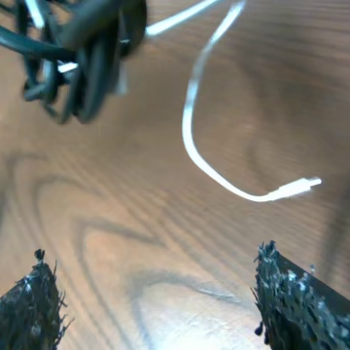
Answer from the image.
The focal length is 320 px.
Check whether the small white plug near column 304, row 185 lies right of the TCP. (yes/no)
Yes
By how much should the gripper move forward to bring its tips level with the small white plug near column 304, row 185? I need it in mm.
About 133 millimeters
